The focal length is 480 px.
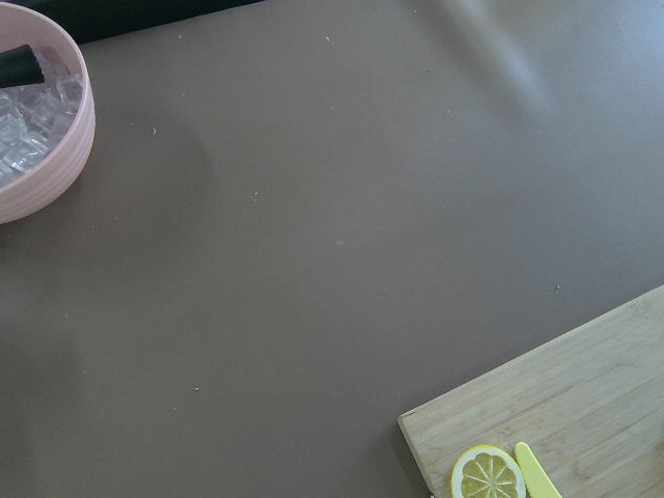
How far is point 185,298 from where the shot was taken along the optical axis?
419 millimetres

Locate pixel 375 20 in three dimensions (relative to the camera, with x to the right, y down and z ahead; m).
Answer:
(0.049, -0.268, 0.558)

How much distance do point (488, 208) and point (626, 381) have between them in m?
0.193

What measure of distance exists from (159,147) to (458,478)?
395 millimetres

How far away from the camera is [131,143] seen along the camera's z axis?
1.544 ft

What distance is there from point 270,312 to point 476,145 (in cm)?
27.5

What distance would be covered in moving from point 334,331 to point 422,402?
0.094 meters

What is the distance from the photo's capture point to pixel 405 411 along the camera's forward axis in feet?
1.306

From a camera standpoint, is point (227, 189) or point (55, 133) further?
point (227, 189)

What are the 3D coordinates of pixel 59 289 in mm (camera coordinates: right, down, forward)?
(-233, 33, 412)

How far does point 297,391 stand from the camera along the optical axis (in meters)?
0.397

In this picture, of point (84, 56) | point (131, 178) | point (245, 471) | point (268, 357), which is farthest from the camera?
point (84, 56)

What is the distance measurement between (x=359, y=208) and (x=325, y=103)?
126 millimetres

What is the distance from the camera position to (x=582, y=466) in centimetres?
38.0

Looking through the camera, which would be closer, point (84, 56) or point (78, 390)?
point (78, 390)

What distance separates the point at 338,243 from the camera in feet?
1.476

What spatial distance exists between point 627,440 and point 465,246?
0.207 meters

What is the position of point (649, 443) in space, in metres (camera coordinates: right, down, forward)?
(0.259, 0.157, 0.392)

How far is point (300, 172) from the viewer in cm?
47.4

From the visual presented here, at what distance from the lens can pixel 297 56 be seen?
528 millimetres

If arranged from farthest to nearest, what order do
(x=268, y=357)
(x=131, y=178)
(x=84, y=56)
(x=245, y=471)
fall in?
(x=84, y=56) → (x=131, y=178) → (x=268, y=357) → (x=245, y=471)

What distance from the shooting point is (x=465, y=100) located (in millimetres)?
525
